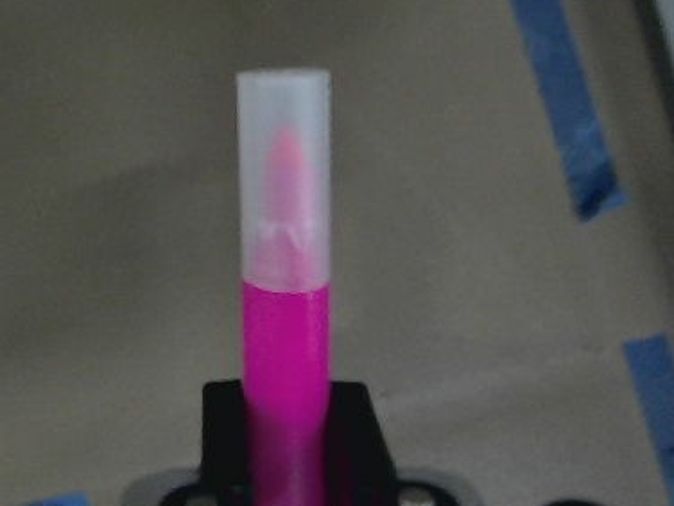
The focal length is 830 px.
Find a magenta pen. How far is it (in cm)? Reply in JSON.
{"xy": [284, 104], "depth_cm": 14.1}
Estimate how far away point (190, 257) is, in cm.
19.5
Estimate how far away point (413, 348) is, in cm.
19.5
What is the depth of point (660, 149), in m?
0.182
